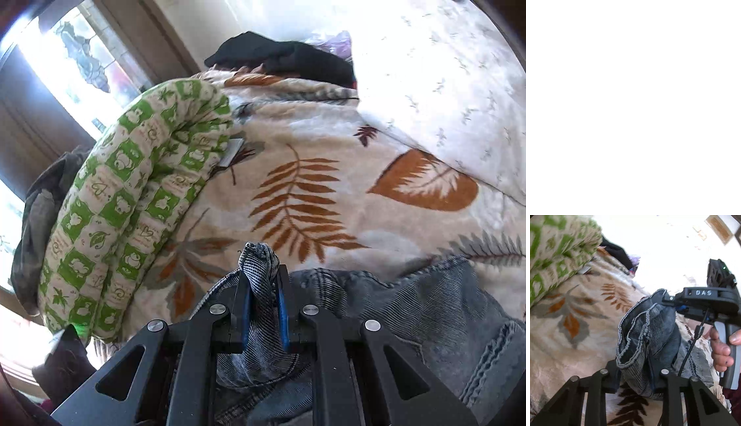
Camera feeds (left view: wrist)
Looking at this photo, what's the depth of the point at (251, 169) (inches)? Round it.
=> 11 inches
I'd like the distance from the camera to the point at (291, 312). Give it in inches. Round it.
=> 3 inches
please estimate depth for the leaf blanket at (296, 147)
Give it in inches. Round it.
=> 11 inches
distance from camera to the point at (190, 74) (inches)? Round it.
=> 30 inches
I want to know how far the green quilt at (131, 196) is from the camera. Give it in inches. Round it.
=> 8 inches
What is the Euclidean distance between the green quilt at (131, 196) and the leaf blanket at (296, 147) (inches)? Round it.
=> 9 inches
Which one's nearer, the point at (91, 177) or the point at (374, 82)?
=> the point at (91, 177)
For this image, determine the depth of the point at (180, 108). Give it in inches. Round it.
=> 9 inches
